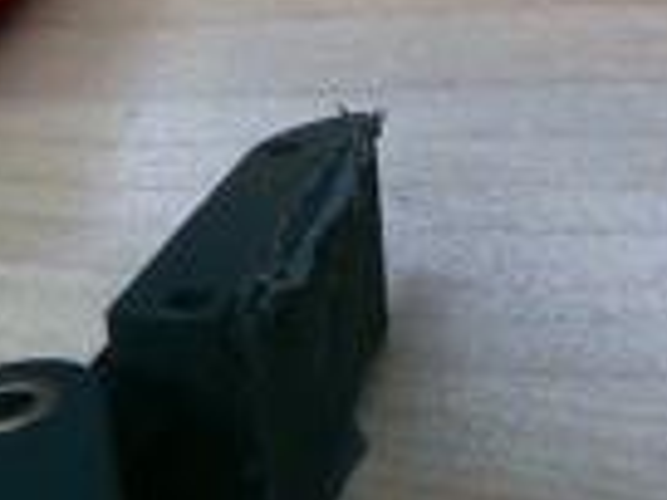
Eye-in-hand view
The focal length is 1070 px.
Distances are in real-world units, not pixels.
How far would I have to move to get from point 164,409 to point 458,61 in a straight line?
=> 6.5 cm.
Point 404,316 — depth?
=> 11.3 cm.
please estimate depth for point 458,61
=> 12.3 cm.
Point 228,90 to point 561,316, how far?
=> 4.7 cm.
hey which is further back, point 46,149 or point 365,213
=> Point 46,149.
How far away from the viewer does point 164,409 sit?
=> 7.1 cm.
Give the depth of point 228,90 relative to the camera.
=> 12.7 cm.
